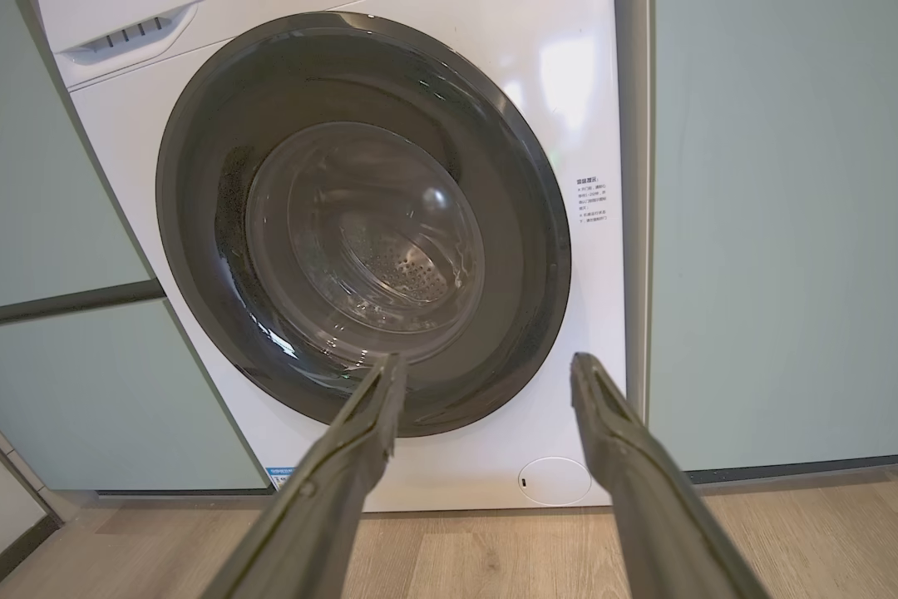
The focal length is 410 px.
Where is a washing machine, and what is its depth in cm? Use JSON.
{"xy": [357, 150], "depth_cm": 46.3}
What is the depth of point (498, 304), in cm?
49.3
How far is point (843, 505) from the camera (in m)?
0.609
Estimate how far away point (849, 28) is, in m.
0.382
